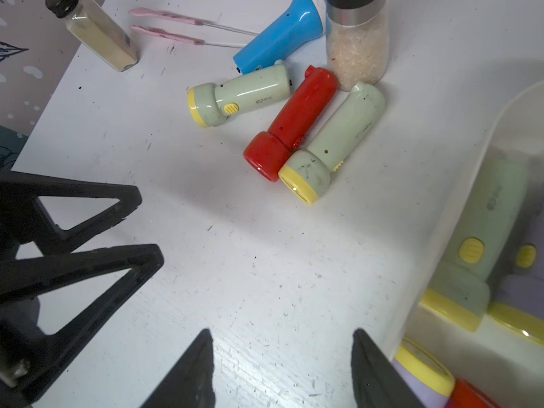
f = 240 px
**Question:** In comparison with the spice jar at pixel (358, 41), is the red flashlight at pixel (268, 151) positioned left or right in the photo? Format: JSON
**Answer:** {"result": "left"}

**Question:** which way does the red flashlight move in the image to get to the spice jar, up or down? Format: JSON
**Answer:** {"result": "up"}

